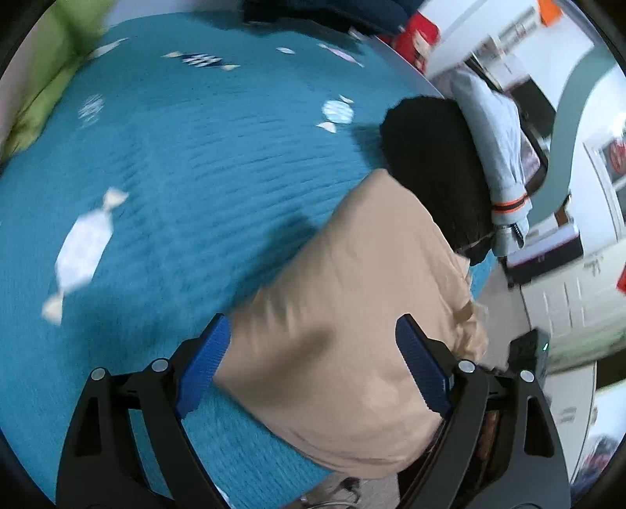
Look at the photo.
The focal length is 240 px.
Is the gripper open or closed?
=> It is open.
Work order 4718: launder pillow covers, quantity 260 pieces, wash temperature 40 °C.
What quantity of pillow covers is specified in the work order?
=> 260 pieces
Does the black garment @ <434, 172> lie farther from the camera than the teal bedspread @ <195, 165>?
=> Yes.
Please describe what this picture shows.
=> A two-fingered gripper is positioned over a beige pillow on a bed with a blue patterned cover, with dark and light blue items nearby and white furniture in the background.
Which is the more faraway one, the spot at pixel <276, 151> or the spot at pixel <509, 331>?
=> The spot at pixel <509, 331>.
